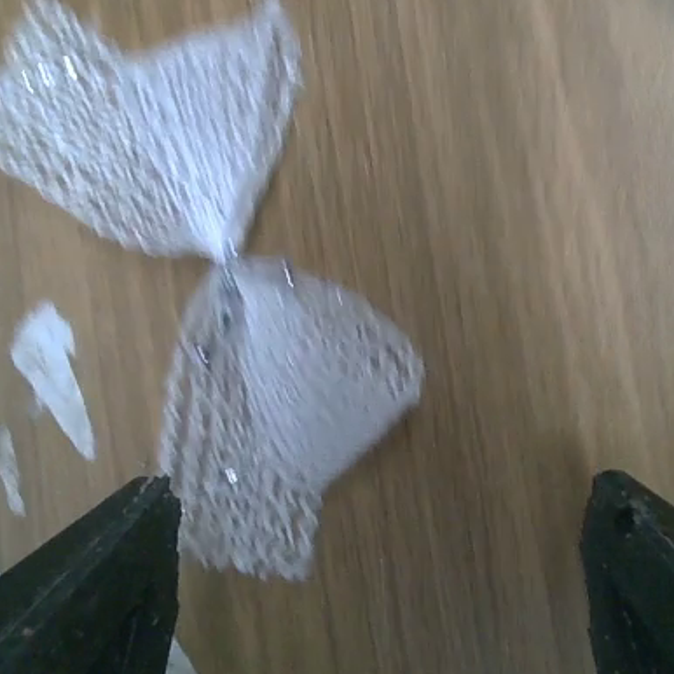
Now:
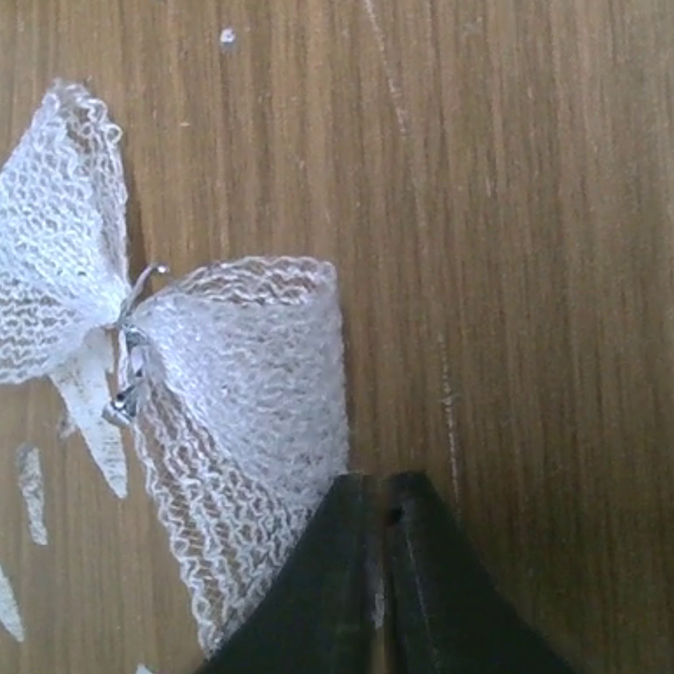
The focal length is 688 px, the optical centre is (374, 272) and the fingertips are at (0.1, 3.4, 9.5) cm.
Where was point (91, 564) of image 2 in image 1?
[65, 522]
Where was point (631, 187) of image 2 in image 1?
[468, 163]
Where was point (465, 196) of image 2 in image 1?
[351, 185]
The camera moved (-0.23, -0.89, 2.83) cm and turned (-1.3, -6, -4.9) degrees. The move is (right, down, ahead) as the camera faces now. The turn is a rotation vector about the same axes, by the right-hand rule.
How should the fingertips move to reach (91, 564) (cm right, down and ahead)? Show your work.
Match in image 1: (65, 522)
Lens distortion: small
Without the rotation = (65, 522) rotated by (1.3, 6, 4.9) degrees = (132, 472)
Parallax in y = 472 − 564 = -92 px
Pixels from centre = 472 − 272 = 200 px
Depth = (focal length × move down − pixels from centre × move ahead) ÷ parallax = (688 × (-0.89) − 200 × 2.83) ÷ (-92) = (-612.32 − 566) ÷ (-92) = -1178.32 ÷ (-92) = 12.8 cm
Right of the camera = (x − centre x) × depth ÷ focal length = (91 − 374) × 12.8 ÷ 688 = -5.3 cm
Down from the camera = (y − centre y) × depth ÷ focal length = (564 − 272) × 12.8 ÷ 688 = 5.4 cm
From the fingertips = (right, down, depth) − fingertips = (-5.3, 5.4, 12.8) − (0.1, 3.4, 9.5) = (-5.4, 2.0, 3.3) cm
Is that point where the fingertips would close? no
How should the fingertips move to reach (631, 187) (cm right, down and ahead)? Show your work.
Match in image 1: (468, 163)
Lens distortion: small
Without the rotation = (468, 163) rotated by (1.3, 6, 4.9) degrees = (553, 156)
Parallax in x = 553 − 631 = -78 px
Pixels from centre = 553 − 374 = 179 px
Depth = (focal length × move right − pixels from centre × move ahead) ÷ parallax = (688 × (-0.23) − 179 × 2.83) ÷ (-78) = (-158.24 − 506.57) ÷ (-78) = -664.81 ÷ (-78) = 8.5 cm
Right of the camera = (x − centre x) × depth ÷ focal length = (631 − 374) × 8.5 ÷ 688 = 3.2 cm
Down from the camera = (y − centre y) × depth ÷ focal length = (187 − 272) × 8.5 ÷ 688 = -1.1 cm
From the fingertips = (right, down, depth) − fingertips = (3.2, -1.1, 8.5) − (0.1, 3.4, 9.5) = (3.1, -4.5, -1.0) cm
Is that point where the fingertips would close? no
